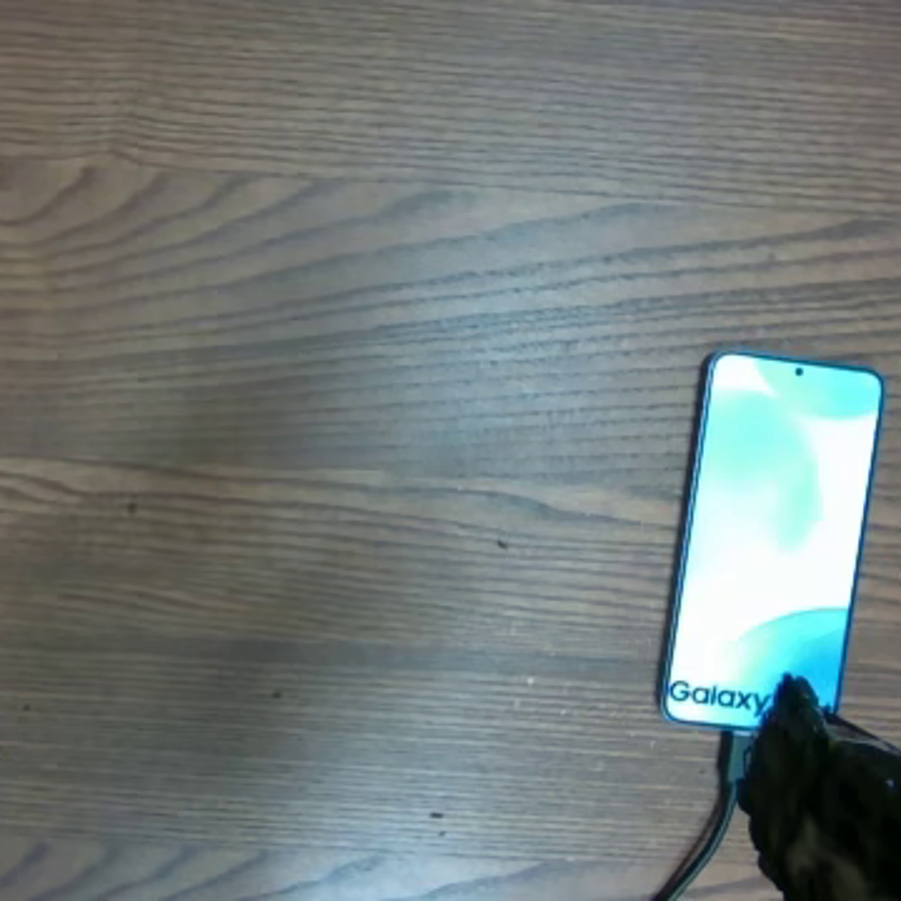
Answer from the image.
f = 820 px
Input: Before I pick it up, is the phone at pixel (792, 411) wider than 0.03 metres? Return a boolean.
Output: True
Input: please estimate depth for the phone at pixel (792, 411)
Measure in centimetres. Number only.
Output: 33.8
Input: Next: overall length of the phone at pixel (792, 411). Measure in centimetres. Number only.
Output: 15.6
